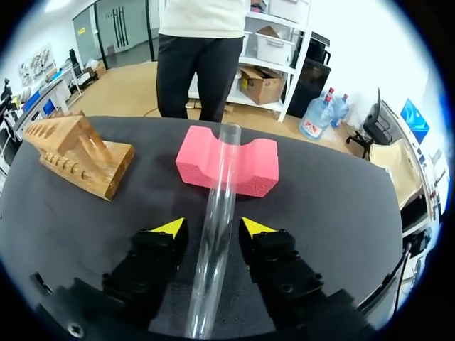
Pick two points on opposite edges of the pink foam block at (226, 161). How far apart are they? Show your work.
Physical size ≈ 8.2 cm
Endpoints: (178, 152), (279, 171)
Size in pixels = √((279 - 178)² + (171 - 152)²) = 103 px
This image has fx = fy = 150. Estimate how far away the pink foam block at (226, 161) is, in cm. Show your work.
Distance = focal length · physical size / size in pixels = 150 · 8.2 / 103 = 11.9 cm
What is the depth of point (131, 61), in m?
2.46
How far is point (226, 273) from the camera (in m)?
0.10
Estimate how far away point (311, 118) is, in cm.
114.1
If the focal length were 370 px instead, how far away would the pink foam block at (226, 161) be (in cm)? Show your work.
Distance = focal length · physical size / size in pixels = 370 · 8.2 / 103 = 29.5 cm
